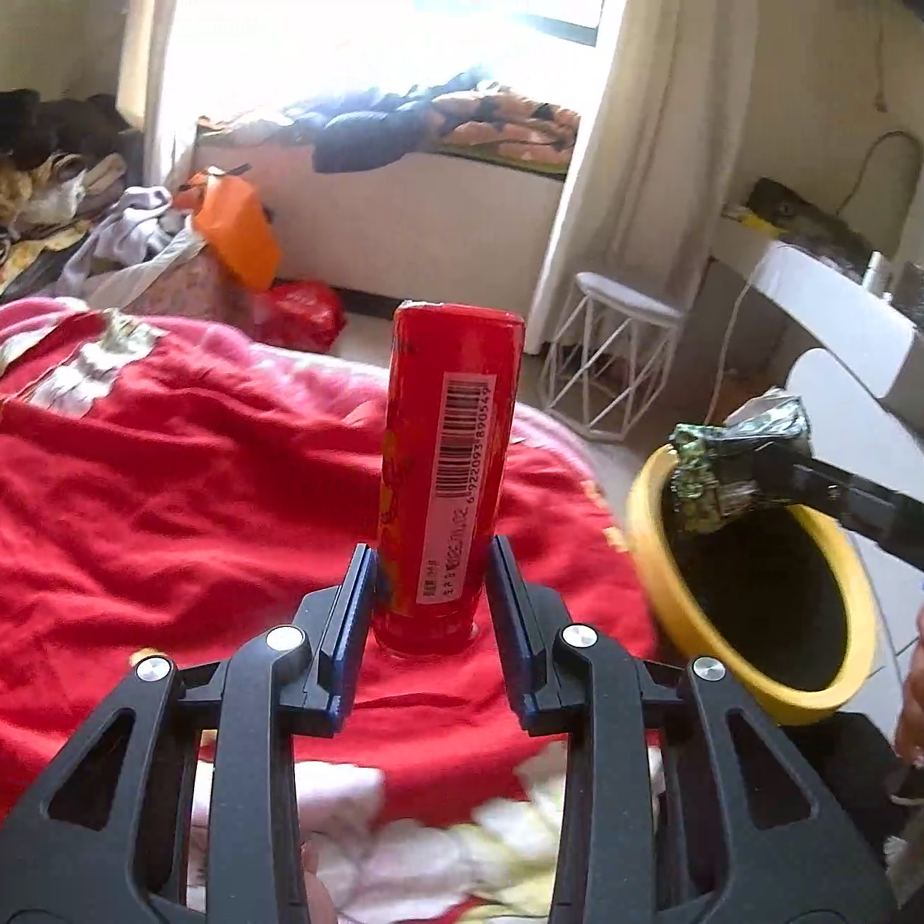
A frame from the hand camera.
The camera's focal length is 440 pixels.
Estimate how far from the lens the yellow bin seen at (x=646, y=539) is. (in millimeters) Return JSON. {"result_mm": 247}
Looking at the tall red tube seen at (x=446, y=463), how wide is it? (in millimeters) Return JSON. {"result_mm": 27}
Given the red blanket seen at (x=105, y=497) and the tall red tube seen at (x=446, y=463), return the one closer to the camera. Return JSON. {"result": "tall red tube"}
